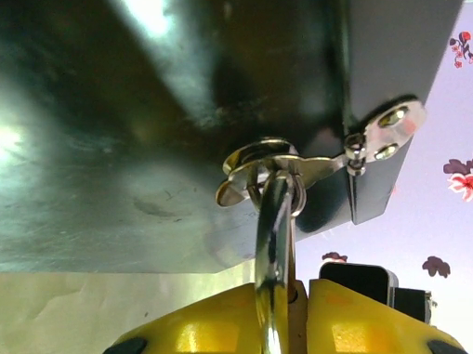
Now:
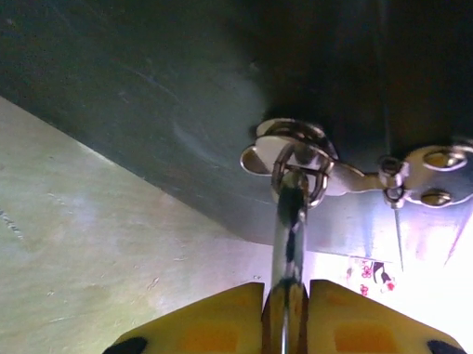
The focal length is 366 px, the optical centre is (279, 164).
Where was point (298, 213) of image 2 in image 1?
moved
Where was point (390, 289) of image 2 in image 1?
hidden
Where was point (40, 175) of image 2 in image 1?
out of view
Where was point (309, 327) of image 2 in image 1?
on the gripper
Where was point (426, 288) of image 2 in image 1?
hidden
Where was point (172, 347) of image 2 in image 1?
on the gripper
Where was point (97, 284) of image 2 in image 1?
out of view
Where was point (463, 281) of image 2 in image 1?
hidden
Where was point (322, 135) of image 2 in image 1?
moved
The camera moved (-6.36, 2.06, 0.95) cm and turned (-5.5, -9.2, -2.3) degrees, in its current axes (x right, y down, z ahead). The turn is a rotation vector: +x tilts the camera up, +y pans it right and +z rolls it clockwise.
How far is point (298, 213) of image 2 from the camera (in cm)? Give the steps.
Same point in image 1: it moved, so can't triangulate
Estimated depth ≈ 6.9 cm
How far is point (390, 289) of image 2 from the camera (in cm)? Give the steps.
Same point in image 1: hidden, so can't triangulate
Estimated depth ≈ 60.9 cm
